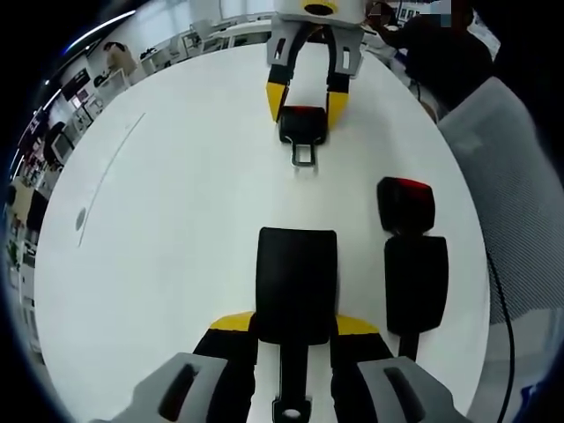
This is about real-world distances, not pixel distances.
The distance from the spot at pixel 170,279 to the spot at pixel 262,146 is 0.156 m.
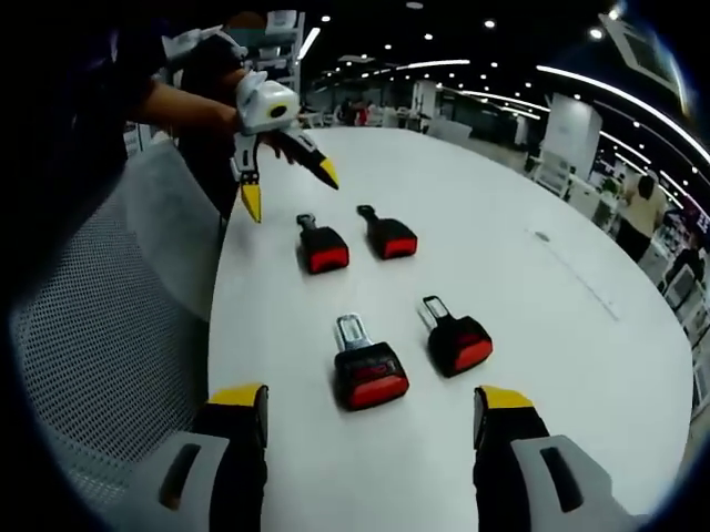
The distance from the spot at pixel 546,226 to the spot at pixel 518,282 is 0.335 m.
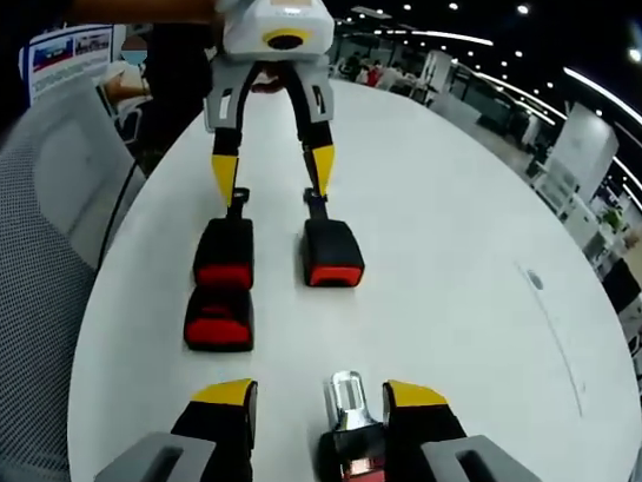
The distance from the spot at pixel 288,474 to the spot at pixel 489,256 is 0.386 m.
